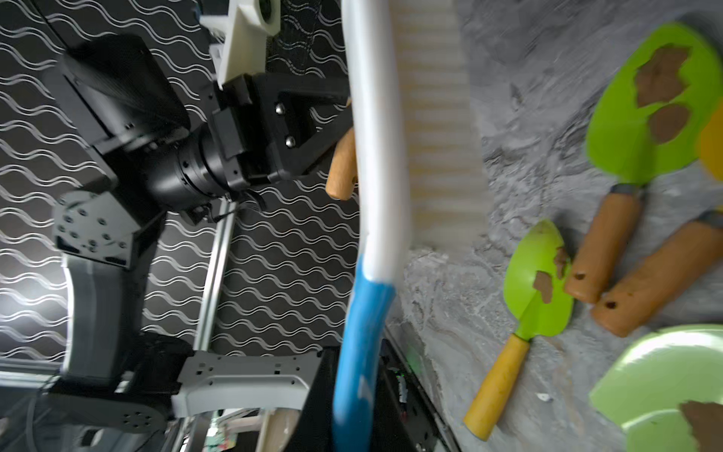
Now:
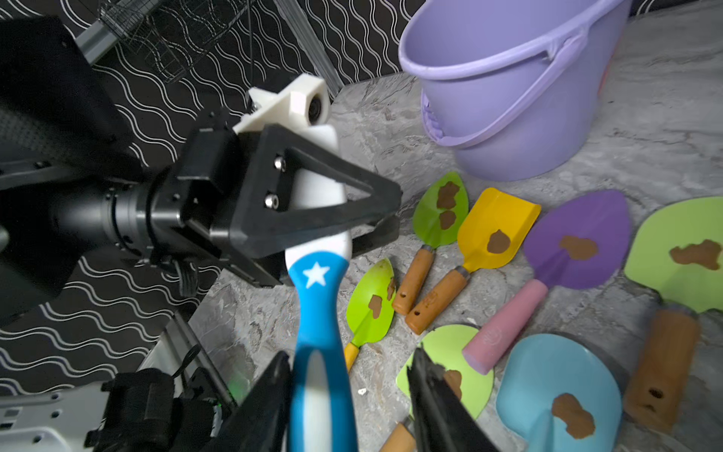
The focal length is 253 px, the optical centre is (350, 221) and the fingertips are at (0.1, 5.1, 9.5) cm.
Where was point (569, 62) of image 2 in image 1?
out of view
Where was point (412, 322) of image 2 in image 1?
[604, 319]
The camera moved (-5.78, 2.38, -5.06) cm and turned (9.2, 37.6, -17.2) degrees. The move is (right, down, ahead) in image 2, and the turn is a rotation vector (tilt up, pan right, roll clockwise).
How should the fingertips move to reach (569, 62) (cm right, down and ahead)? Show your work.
Match in image 1: out of view, so can't triangulate
Depth ≈ 18.4 cm
Right of the camera ≈ 16.0 cm
Down from the camera ≈ -10.8 cm
From the fingertips = (right, down, depth) - fingertips = (16.0, -10.8, 18.4) - (0.1, 5.1, 9.5) = (15.9, -15.9, 8.9) cm
Is that point where the fingertips would close? no
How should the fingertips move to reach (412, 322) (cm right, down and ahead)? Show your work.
Match in image 1: (604, 319)
Lens distortion: small
Without the rotation = (604, 319) rotated by (-9.2, -37.6, 17.2) degrees = (359, 370)
Disparity in x = 359 - 412 = -53 px
Pixels from centre = 359 - 350 = 9 px
Depth = (focal length * move right - pixels from centre * move ahead) / disparity = (253 * (-5.78) - 9 * (-5.06)) / (-53) = (-1462.34 - (-45.54)) / (-53) = -1416.8 / (-53) = 26.7 cm
Right of the camera ≈ 6.6 cm
Down from the camera ≈ 10.0 cm
From the fingertips = (right, down, depth) - fingertips = (6.6, 10.0, 26.7) - (0.1, 5.1, 9.5) = (6.5, 4.9, 17.2) cm
Is that point where the fingertips would close? no
